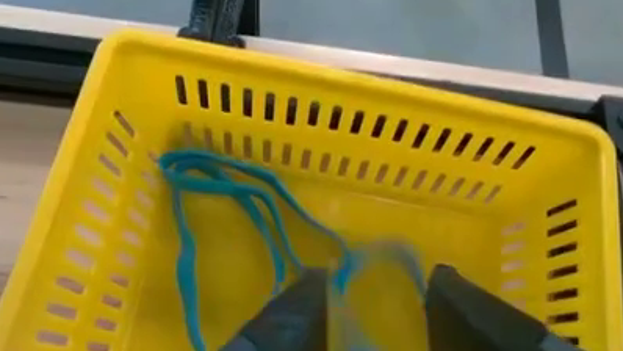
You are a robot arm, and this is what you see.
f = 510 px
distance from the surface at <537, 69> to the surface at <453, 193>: 49.9 in.
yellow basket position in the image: <561, 232>
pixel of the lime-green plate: Lime-green plate not visible.
